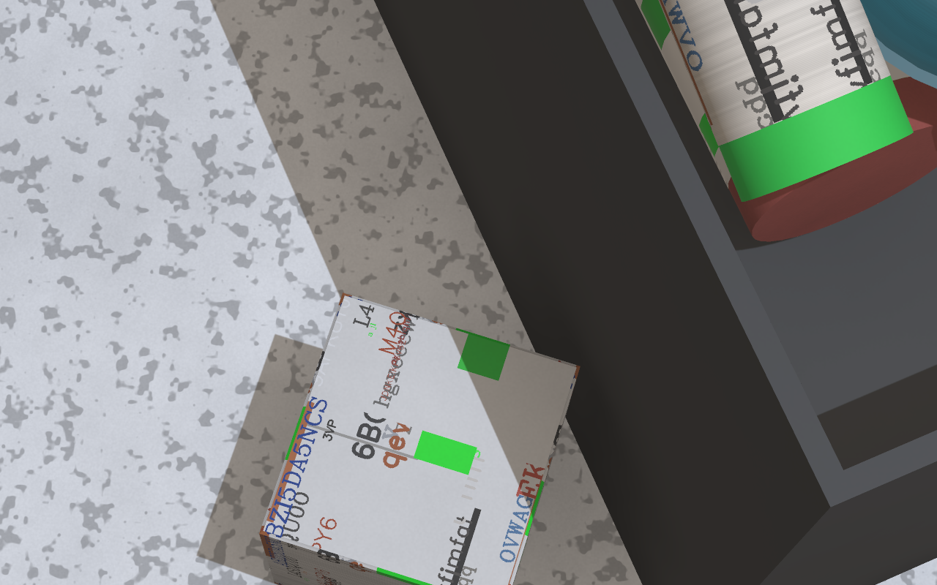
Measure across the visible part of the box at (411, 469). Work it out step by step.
True size ≈ 6.2 cm
Edge pixels: (294, 433), (536, 508)
Size in the image = sqrt((536 - 294)^2 + (508 - 433)^2) = 253 px
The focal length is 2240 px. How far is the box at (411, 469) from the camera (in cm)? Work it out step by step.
Distance = focal length * true size / size in the image = 2240 * 6.2 / 253 = 54.9 cm
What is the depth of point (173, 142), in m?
0.651
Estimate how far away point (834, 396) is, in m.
0.631
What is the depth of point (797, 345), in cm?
63.5
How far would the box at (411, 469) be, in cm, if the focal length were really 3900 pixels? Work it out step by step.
Distance = focal length * true size / size in the image = 3900 * 6.2 / 253 = 95.6 cm
